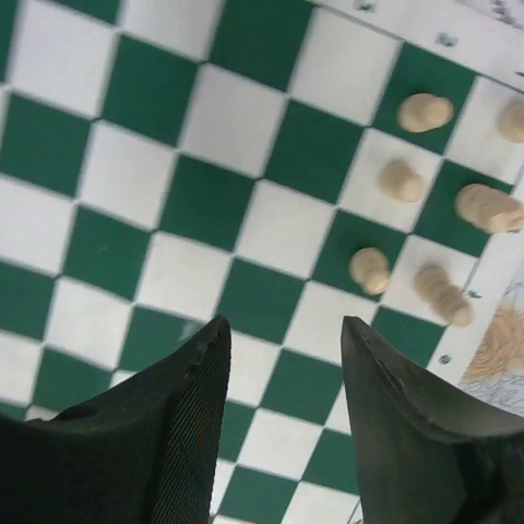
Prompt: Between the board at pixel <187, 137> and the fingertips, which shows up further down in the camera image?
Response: the fingertips

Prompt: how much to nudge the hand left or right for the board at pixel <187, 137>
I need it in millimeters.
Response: 43 millimeters to the left

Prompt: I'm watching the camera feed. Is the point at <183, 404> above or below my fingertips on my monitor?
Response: below

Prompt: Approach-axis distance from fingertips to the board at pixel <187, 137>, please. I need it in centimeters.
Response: 9 centimeters

